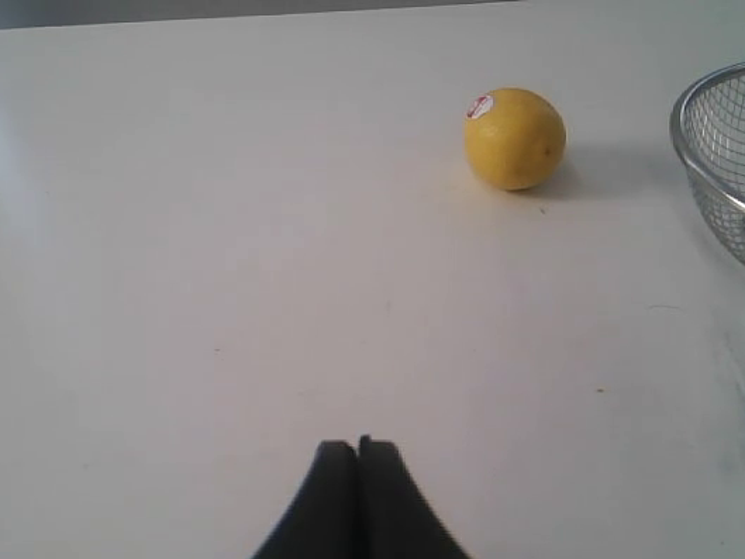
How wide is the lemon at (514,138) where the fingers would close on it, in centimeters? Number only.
5.6
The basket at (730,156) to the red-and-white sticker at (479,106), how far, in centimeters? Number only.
14.5
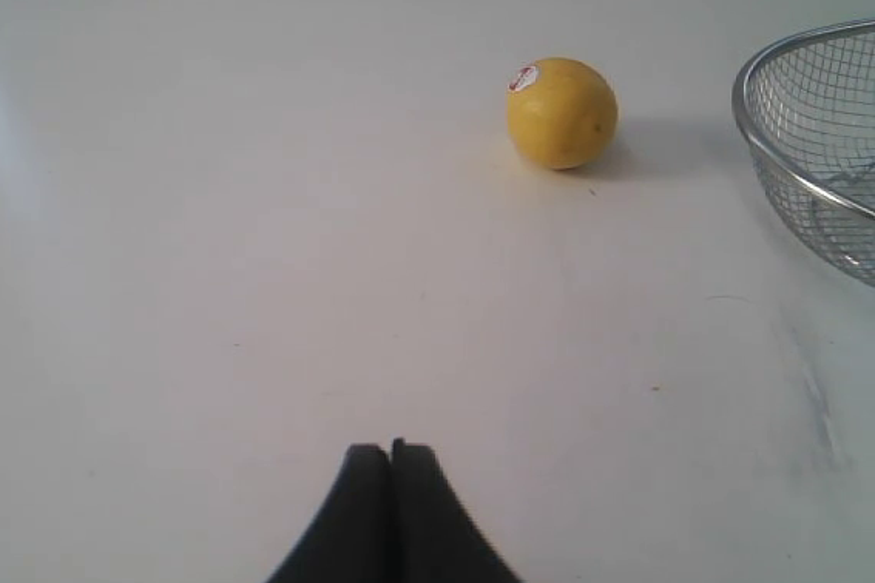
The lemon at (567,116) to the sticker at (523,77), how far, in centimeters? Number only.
3.5
